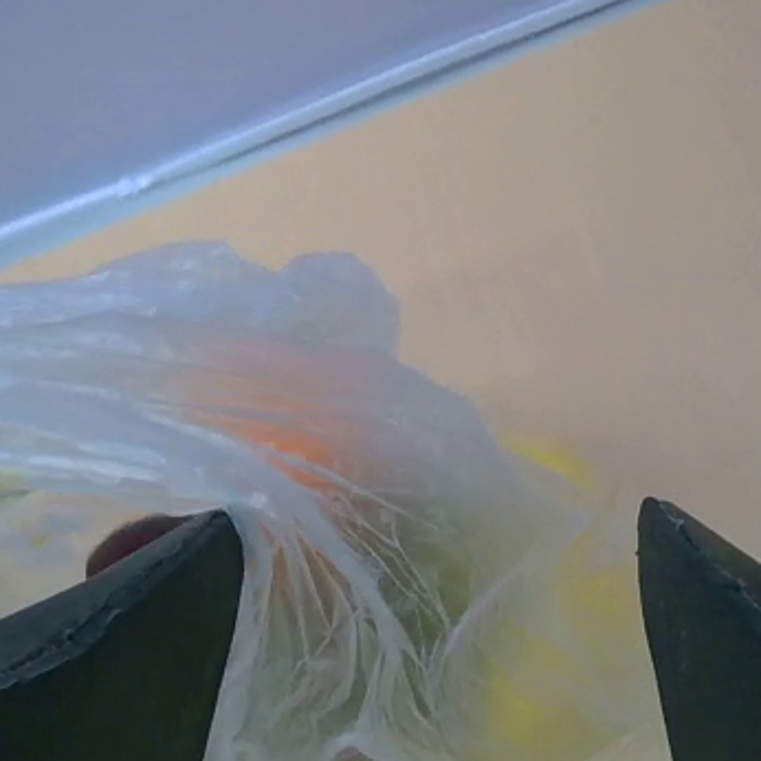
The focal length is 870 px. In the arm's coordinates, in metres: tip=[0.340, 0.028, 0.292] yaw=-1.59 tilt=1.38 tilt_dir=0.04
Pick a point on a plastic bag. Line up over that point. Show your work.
Plastic bag: pixel (511, 702)
Going straight down, the gripper lands at: (628, 736)
Gap right in the picture ~ -0.046 m
Gap up in the picture ~ 0.013 m
Picture right, in the arm's axes = (cos(yaw), sin(yaw)) = (cos(-1.59), sin(-1.59)) = (-0.019, -1.000)
Picture up, in the arm's axes = (-sin(yaw), cos(yaw)) = (1.000, -0.019)
Move = gap right * picture right + gap up * picture up = -0.046 * (-0.019, -1.000) + 0.013 * (1.000, -0.019) = (0.014, 0.046) m
Goal = tip + move = (0.340, 0.028) + (0.014, 0.046) = (0.354, 0.074) m
Length of the move = sqrt(0.014**2 + 0.046**2) = 0.048 m
Already lined up (within 0.02 m)? 0.048 >= 0.02, so no
